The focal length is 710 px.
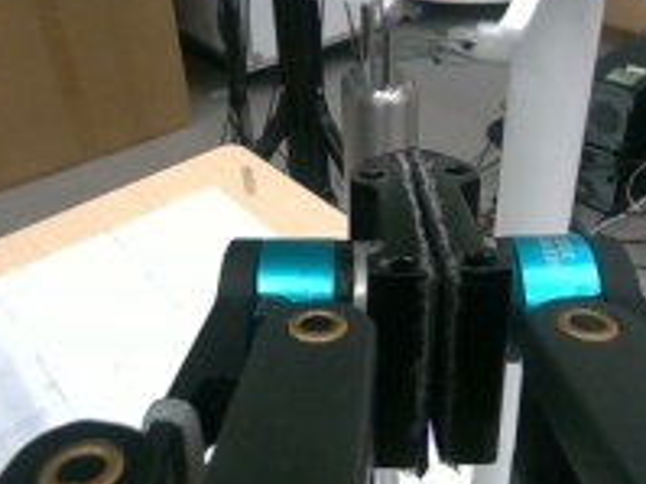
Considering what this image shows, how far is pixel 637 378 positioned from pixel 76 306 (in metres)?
0.683

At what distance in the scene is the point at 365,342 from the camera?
69 mm

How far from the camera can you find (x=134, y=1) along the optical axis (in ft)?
6.681

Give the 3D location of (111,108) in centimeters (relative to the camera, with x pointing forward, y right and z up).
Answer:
(215.8, -65.1, 41.2)

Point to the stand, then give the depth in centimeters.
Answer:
(556, 40), 15.6 centimeters

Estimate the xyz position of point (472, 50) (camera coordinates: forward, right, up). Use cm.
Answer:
(269.5, 58.3, 74.9)

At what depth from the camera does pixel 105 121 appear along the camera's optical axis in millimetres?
2163

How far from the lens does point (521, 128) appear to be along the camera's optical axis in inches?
6.84

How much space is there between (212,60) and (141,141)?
544mm

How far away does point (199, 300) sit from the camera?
2.250 feet

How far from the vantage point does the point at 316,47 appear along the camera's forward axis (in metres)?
1.636

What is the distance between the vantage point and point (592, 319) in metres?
0.072

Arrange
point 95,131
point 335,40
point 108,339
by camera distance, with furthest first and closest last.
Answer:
point 335,40
point 95,131
point 108,339

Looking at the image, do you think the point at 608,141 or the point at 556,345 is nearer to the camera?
the point at 556,345

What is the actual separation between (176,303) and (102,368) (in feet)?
0.312

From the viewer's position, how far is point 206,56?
2660 mm

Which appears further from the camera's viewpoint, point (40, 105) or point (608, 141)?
point (40, 105)

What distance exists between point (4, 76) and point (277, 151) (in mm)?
787
